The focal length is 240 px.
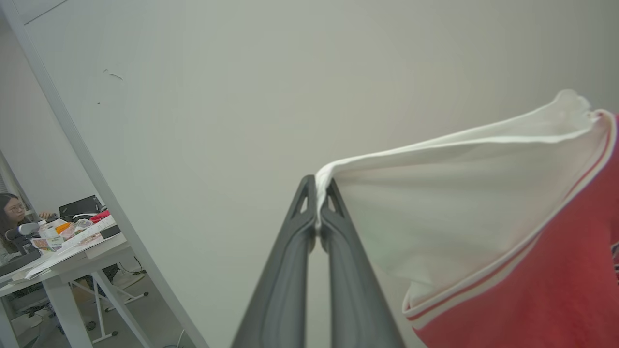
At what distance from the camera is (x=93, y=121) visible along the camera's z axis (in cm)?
33.0

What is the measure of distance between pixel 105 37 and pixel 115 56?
28 millimetres

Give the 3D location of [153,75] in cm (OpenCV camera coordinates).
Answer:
(-22.8, -13.4, 34.0)

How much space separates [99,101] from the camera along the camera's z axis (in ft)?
1.080

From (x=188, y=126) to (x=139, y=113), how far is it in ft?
0.237

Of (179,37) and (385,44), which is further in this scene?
(385,44)

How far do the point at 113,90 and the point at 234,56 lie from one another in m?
0.181

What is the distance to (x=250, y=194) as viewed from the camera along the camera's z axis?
0.429m

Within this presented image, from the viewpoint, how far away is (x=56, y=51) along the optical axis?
31.2 centimetres

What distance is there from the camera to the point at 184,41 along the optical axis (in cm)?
33.8

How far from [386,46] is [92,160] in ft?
1.468

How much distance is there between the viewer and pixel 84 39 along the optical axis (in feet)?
1.031

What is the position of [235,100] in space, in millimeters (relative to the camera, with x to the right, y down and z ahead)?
(-111, -101, 360)

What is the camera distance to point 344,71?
37.0 cm

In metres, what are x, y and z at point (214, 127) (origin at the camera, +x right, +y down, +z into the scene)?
(-0.147, -0.061, 0.369)

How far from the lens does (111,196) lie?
0.339 m

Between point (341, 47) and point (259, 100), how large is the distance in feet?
0.495

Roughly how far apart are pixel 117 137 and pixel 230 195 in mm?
191

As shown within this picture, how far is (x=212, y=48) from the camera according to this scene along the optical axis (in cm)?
34.5
